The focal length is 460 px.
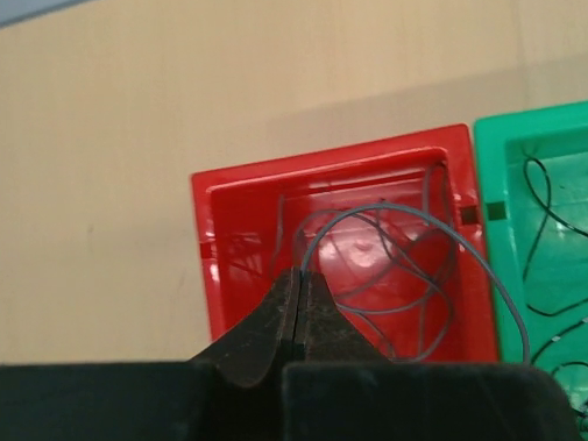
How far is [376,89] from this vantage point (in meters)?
0.25

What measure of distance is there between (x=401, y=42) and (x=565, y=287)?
6.10 inches

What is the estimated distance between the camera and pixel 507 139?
161 mm

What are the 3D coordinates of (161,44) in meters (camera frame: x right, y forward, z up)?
(-0.086, 0.302, 0.114)

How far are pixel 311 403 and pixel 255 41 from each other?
0.28 m

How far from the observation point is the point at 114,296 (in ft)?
1.04

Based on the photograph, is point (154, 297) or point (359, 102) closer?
point (359, 102)

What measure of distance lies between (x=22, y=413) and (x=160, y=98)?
29.3cm

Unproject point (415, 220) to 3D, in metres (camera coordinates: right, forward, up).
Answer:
(0.065, 0.241, 0.000)

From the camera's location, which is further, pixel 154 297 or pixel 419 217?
pixel 154 297

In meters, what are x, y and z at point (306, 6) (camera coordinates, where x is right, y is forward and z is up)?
(0.008, 0.268, 0.125)

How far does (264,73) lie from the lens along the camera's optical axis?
0.28m

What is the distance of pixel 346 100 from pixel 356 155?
0.09 meters

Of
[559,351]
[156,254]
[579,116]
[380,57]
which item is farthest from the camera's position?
[156,254]

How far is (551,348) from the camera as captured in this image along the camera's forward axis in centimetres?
21.7

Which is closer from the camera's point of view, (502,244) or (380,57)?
(502,244)

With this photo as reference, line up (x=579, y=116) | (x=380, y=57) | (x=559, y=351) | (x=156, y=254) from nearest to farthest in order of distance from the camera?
1. (x=579, y=116)
2. (x=559, y=351)
3. (x=380, y=57)
4. (x=156, y=254)

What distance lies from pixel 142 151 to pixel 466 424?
0.998 ft

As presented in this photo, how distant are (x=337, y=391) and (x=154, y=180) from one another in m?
0.29

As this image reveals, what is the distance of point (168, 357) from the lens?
0.30m

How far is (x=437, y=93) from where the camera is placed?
243mm

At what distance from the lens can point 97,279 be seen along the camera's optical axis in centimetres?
32.1

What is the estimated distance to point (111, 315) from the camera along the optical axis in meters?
0.32
